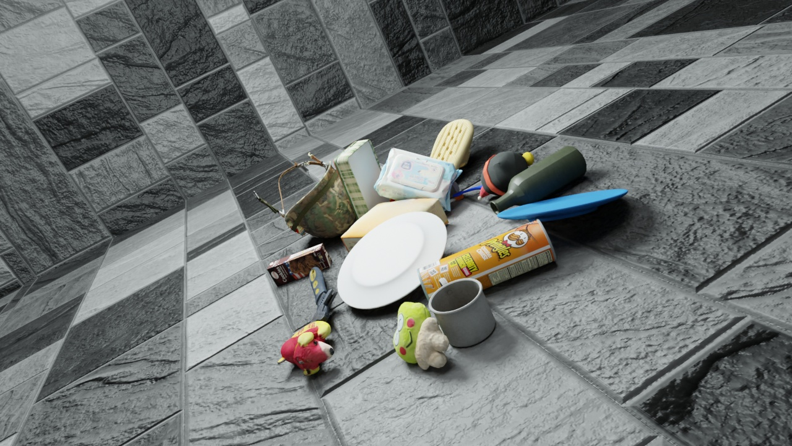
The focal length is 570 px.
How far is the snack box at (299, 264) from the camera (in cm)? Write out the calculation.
Edge pixels: (270, 276), (328, 254)
Real size parallel to the image plane ~ 14.5 cm
Size in pixels = sqrt((328 - 270)**2 + (276 - 254)**2) = 62 px
Depth = focal length * real size / size in pixels = 570 * 14.5 / 62 = 133.3 cm
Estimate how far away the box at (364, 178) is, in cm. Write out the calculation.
Edge pixels: (349, 145), (375, 205)
Real size parallel to the image plane ~ 16.1 cm
Size in pixels = sqrt((375 - 349)**2 + (205 - 145)**2) = 65 px
Depth = focal length * real size / size in pixels = 570 * 16.1 / 65 = 141.2 cm
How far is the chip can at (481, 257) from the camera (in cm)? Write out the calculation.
Edge pixels: (424, 289), (549, 238)
Real size parallel to the image plane ~ 22.4 cm
Size in pixels = sqrt((549 - 424)**2 + (289 - 238)**2) = 135 px
Depth = focal length * real size / size in pixels = 570 * 22.4 / 135 = 94.6 cm
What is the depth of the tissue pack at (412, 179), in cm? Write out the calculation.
Edge pixels: (374, 185), (451, 206)
Real size parallel to the image plane ~ 18.3 cm
Size in pixels = sqrt((451 - 374)**2 + (206 - 185)**2) = 80 px
Depth = focal length * real size / size in pixels = 570 * 18.3 / 80 = 130.4 cm
